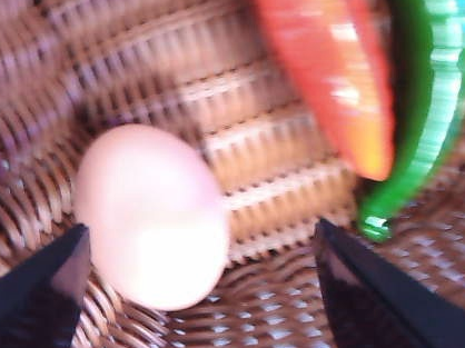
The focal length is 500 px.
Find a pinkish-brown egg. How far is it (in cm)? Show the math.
Pixel: (149, 205)
Opposite edges: (119, 126), (187, 306)
Size in pixels = sqrt((187 - 119)**2 + (306 - 126)**2) = 192 px
Real size ~ 5.8 cm
Distance = focal length * real size / size in pixels = 500 * 5.8 / 192 = 15.1 cm
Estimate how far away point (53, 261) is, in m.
0.102
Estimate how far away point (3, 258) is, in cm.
13.0
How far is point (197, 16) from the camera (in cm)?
17.2
